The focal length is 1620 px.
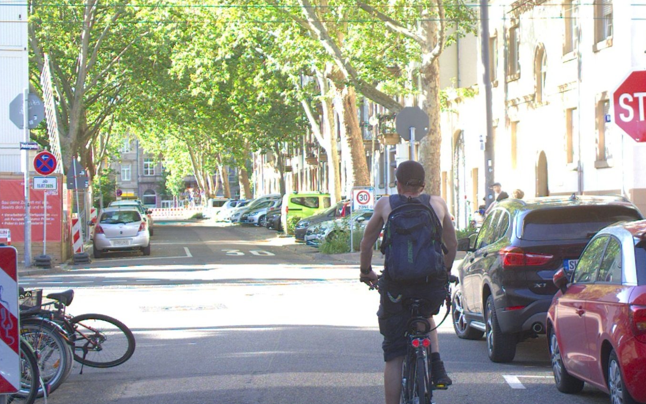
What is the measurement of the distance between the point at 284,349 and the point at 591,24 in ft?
106

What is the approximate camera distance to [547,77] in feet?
169

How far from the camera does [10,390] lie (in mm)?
11177

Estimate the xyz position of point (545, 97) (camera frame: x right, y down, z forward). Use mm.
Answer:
(7106, -3310, 51605)

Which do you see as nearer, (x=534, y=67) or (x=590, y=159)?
(x=590, y=159)

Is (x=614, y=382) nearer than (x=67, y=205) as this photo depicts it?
Yes

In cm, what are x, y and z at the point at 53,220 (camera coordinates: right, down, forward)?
(-750, 53, 4544)

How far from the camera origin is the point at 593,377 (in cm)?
1248

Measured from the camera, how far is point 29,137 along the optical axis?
47.4 metres

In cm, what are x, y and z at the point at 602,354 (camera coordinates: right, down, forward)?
(205, 111, 1183)

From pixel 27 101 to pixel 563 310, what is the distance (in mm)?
35767

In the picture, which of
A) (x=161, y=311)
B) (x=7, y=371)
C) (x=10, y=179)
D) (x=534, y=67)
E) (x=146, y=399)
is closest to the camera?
(x=7, y=371)

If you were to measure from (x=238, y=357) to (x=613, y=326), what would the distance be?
598 centimetres

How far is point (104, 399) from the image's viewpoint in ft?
44.3

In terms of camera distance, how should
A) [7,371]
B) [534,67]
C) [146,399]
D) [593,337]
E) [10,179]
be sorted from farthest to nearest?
[534,67] > [10,179] > [146,399] > [593,337] > [7,371]

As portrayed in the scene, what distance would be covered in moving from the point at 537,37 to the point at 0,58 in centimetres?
1739

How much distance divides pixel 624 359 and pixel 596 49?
1390 inches

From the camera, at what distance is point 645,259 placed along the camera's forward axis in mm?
11225

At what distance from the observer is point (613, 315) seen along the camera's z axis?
37.2ft

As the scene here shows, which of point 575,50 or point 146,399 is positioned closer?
point 146,399

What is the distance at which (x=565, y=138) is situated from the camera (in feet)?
162

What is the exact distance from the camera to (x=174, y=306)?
2530cm

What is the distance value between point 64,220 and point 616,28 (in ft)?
53.0
